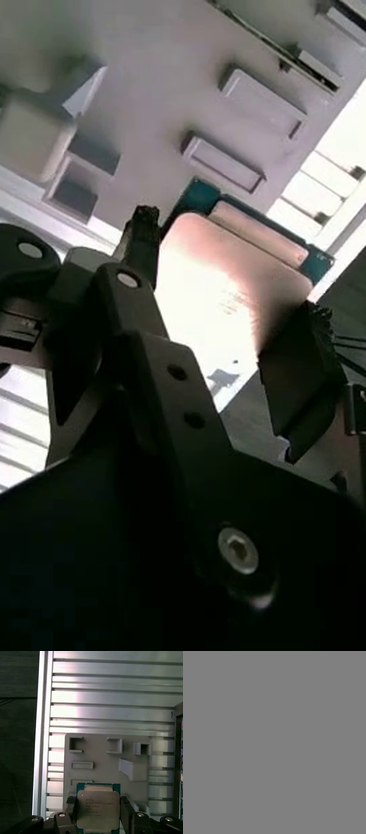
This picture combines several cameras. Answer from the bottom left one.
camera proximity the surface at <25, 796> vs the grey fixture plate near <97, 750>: The grey fixture plate near <97, 750>
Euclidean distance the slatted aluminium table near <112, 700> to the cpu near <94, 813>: 31cm
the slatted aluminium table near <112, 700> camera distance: 40cm
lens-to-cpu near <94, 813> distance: 15cm
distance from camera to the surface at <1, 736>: 125cm
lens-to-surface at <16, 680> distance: 128cm
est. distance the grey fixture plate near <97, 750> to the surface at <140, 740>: 11cm
